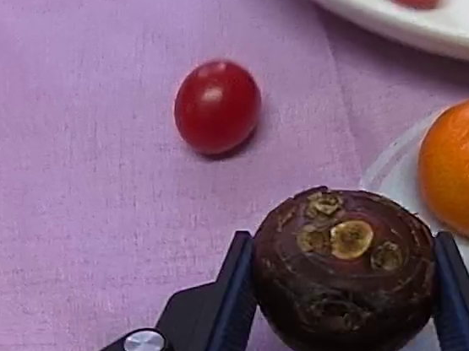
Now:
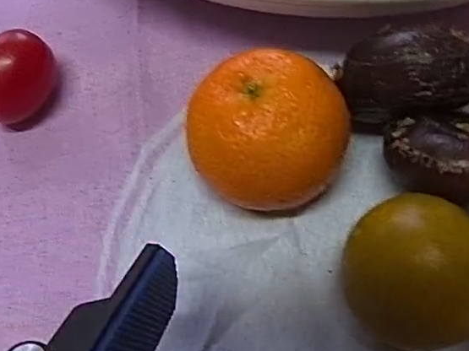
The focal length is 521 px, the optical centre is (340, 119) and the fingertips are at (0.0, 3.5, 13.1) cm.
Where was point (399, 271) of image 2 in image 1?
out of view
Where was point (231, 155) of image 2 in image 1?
out of view
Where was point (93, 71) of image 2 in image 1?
[292, 104]
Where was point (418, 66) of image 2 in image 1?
out of view
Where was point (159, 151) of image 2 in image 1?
[376, 184]
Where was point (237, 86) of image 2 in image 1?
out of view
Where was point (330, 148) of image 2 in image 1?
out of view
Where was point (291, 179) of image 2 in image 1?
out of view
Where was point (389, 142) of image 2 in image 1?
out of view
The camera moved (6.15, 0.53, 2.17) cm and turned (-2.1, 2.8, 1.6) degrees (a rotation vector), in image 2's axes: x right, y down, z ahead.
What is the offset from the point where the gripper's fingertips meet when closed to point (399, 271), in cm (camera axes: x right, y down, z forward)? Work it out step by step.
Same point in image 1: out of view, so can't triangulate
Depth by eye ≈ 11.2 cm
Right of the camera = (x − centre x) × depth ÷ focal length = (399 − 340) × 11.2 ÷ 521 = 1.3 cm
Down from the camera = (y − centre y) × depth ÷ focal length = (271 − 119) × 11.2 ÷ 521 = 3.3 cm
Offset = (right, down, depth) − fingertips = (1.3, 3.3, 11.2) − (0.0, 3.5, 13.1) = (1.3, -0.2, -1.9) cm
Would closing now pinch that exact spot? yes
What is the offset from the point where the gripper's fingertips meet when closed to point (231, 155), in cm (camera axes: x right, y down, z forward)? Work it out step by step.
Same point in image 1: out of view, so can't triangulate
Depth by eye ≈ 12.6 cm
Right of the camera = (x − centre x) × depth ÷ focal length = (231 − 340) × 12.6 ÷ 521 = -2.6 cm
Down from the camera = (y − centre y) × depth ÷ focal length = (155 − 119) × 12.6 ÷ 521 = 0.9 cm
Offset = (right, down, depth) − fingertips = (-2.6, 0.9, 12.6) − (0.0, 3.5, 13.1) = (-2.6, -2.6, -0.5) cm
Would closing now pinch that exact spot? no
